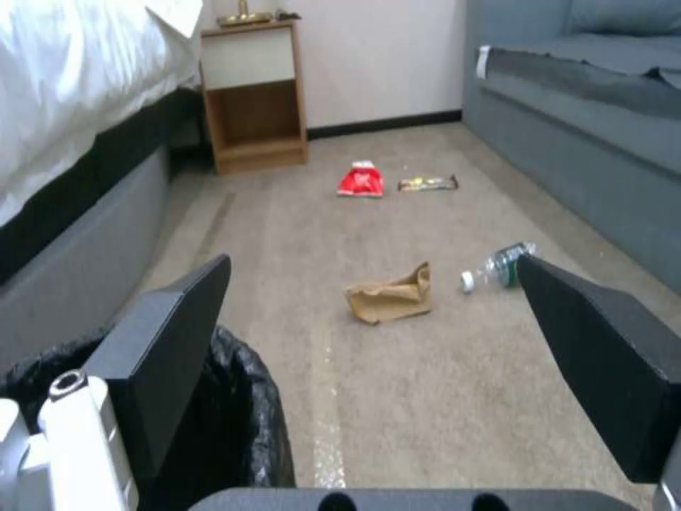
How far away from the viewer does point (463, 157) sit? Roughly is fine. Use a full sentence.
Point (463, 157) is at a depth of 143cm.

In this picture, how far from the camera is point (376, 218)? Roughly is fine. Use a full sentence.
Point (376, 218) lies at roughly 109cm from the camera.

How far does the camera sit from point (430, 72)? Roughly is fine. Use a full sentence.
The image puts point (430, 72) at a depth of 176cm.

